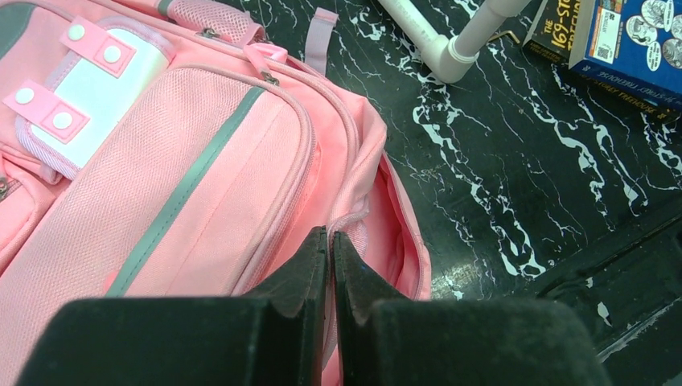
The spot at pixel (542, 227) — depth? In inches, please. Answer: 14.4 inches.
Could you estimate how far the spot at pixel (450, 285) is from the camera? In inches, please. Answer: 13.4 inches.
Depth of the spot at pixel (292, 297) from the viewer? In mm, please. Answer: 78 millimeters.
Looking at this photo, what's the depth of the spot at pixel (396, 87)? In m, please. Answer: 0.387 meters.
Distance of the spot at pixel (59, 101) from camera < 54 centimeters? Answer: Yes.
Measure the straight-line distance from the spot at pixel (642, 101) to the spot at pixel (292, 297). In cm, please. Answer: 51.6 centimeters.
